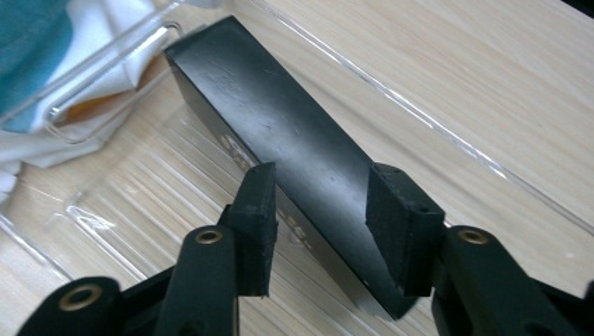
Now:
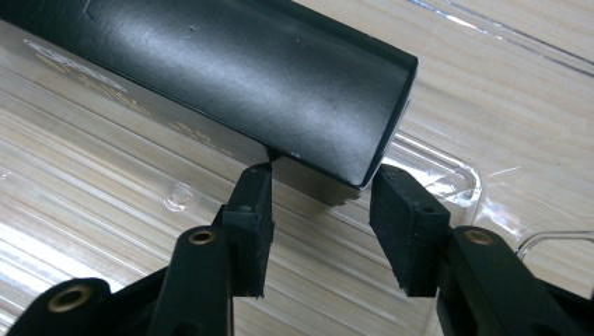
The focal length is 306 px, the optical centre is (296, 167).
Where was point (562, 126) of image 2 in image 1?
[558, 241]
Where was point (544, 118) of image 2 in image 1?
[546, 232]
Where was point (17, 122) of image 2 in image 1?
[185, 163]
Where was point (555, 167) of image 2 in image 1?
[552, 270]
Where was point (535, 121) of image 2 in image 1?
[540, 233]
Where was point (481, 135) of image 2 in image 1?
[501, 236]
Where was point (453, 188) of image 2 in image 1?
hidden
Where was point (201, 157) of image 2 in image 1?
hidden
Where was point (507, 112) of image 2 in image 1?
[521, 223]
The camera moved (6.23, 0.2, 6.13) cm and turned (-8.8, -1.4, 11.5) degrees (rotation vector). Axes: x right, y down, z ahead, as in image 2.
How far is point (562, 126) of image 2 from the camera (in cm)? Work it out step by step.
Match in image 1: (558, 241)
Lens distortion: small
Without the rotation = (558, 241) rotated by (8.8, 1.4, -11.5) degrees = (573, 140)
Shift in y = 140 - 126 = 14 px
Pixels from centre = 140 - 167 = -27 px
Depth = (focal length * move down - pixels from centre * move ahead) / shift = (306 * 0.2 - (-27) * 6.13) / 14 = (61.2 - (-165.51)) / 14 = 226.71 / 14 = 16.2 cm
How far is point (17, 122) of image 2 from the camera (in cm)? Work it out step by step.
Match in image 1: (185, 163)
Lens distortion: small
Without the rotation = (185, 163) rotated by (8.8, 1.4, -11.5) degrees = (189, 138)
Shift in x = 189 - 17 = 172 px
Pixels from centre = 189 - 296 = -107 px
Depth = (focal length * move right - pixels from centre * move ahead) / shift = (306 * 6.23 - (-107) * 6.13) / 172 = (1906.38 - (-655.91)) / 172 = 2562.29 / 172 = 14.9 cm
